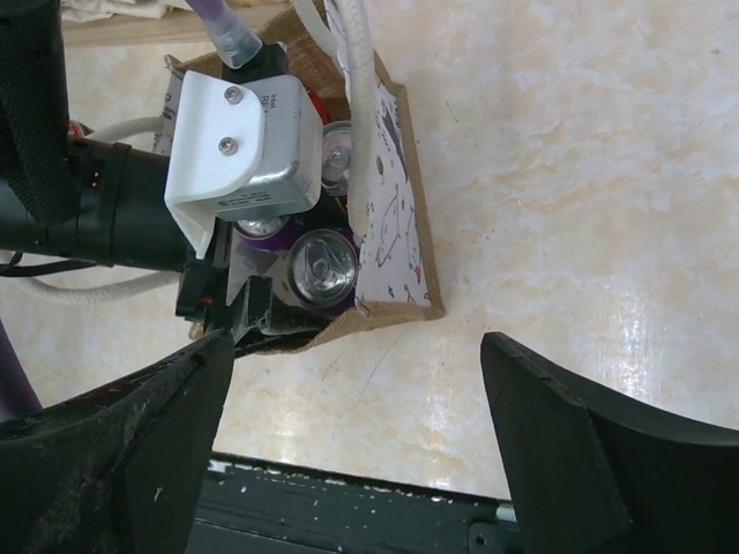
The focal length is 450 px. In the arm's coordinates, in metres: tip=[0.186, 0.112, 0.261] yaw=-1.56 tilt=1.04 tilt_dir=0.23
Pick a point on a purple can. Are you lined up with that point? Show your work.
Purple can: at (321, 260)
Spot straight below the gripper: (461, 341)
Gap right in the image ≈ -0.078 m
Gap up in the image ≈ 0.055 m
Image right, in the arm's axes = (cos(yaw), sin(yaw)) = (cos(-1.56), sin(-1.56)) = (0.011, -1.000)
Image up, in the arm's axes = (-sin(yaw), cos(yaw)) = (1.000, 0.011)
Move = gap right × image right + gap up × image up = -0.078 × (0.011, -1.000) + 0.055 × (1.000, 0.011) = (0.054, 0.079) m
Goal = tip + move = (0.186, 0.112) + (0.054, 0.079) = (0.240, 0.191) m
Distance to move = √(0.054² + 0.079²) = 0.096 m
Lined up (within 0.02 m)? 0.096 ≥ 0.02, so no
